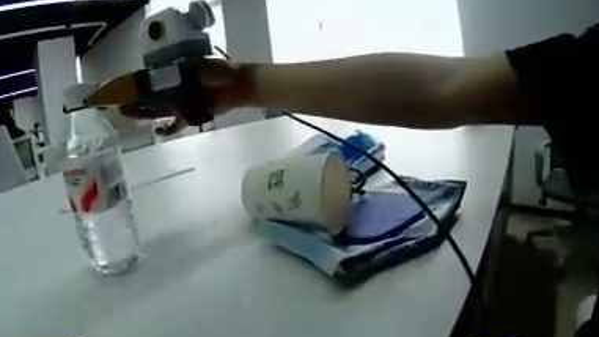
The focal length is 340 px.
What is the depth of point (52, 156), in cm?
257.8
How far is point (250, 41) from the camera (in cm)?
319.3
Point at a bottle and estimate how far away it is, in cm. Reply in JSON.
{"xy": [91, 153], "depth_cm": 25.0}
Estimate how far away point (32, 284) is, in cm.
26.6
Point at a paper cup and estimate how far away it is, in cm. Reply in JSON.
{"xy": [291, 189], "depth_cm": 27.3}
